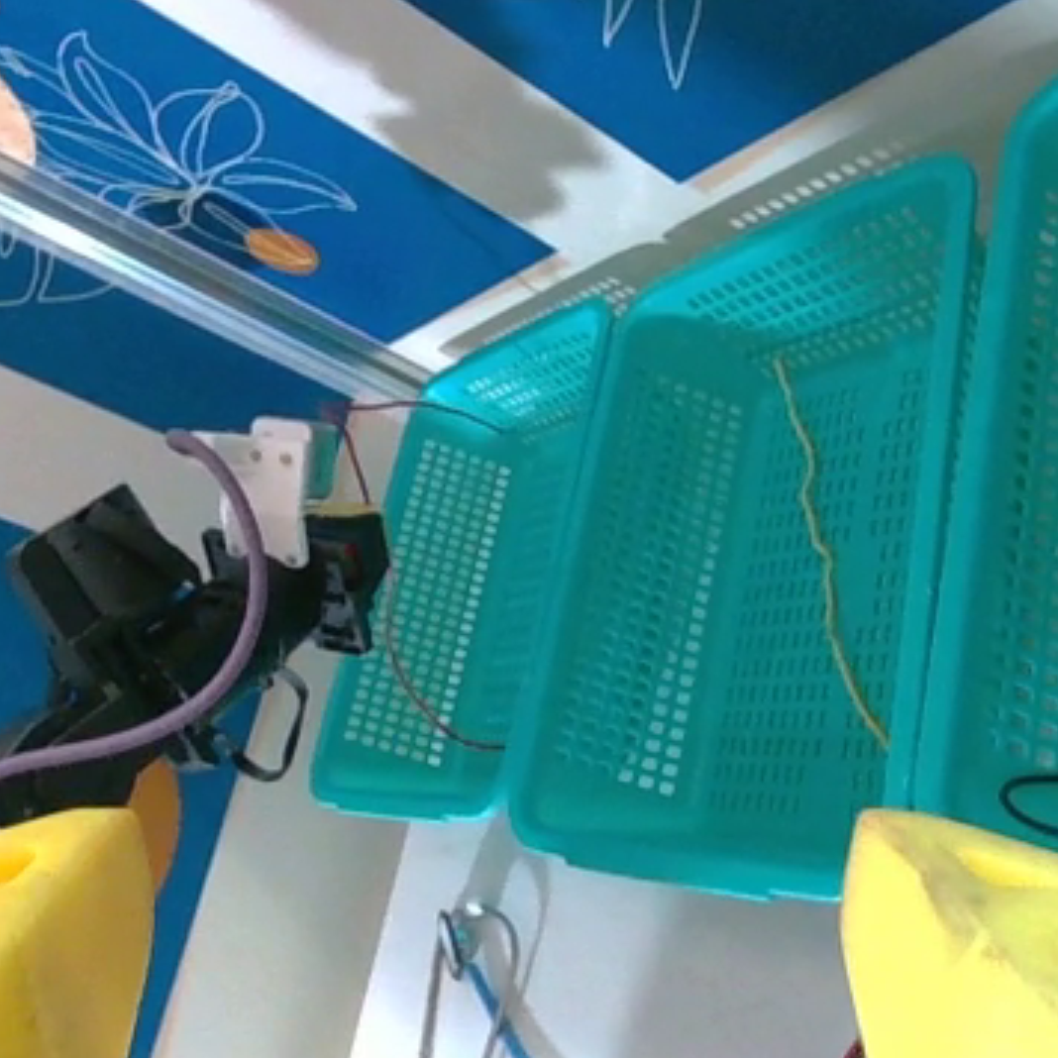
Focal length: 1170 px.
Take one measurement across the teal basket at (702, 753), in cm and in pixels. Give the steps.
True size ≈ 34.6 cm
Edge pixels: (694, 883), (806, 211)
Size in the image = √((806 − 694)² + (883 − 211)²) = 681 px
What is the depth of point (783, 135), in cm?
64.9
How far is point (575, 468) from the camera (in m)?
0.719
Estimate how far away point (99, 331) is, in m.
0.923
